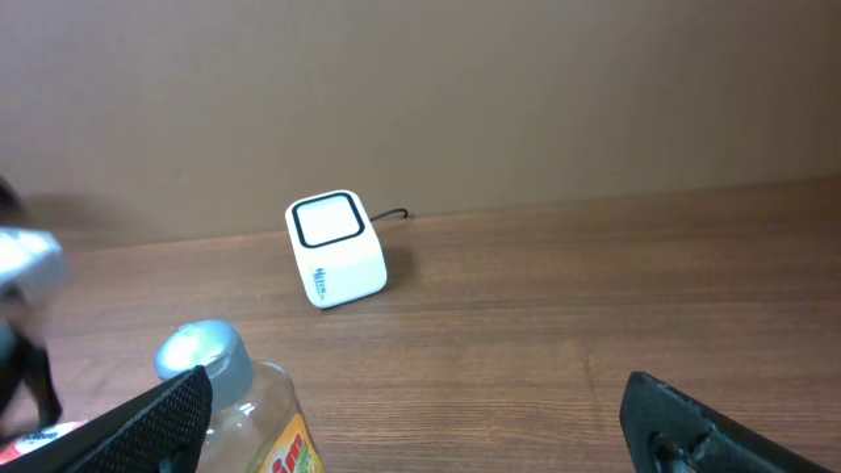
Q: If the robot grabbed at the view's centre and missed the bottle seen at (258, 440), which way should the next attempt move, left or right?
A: left
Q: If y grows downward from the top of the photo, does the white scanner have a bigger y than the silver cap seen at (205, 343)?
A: no
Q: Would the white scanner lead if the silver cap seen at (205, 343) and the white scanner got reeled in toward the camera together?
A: no
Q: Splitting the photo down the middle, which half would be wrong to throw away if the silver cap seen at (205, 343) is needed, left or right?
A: left
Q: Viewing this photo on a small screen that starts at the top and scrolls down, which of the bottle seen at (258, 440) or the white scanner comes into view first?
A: the white scanner
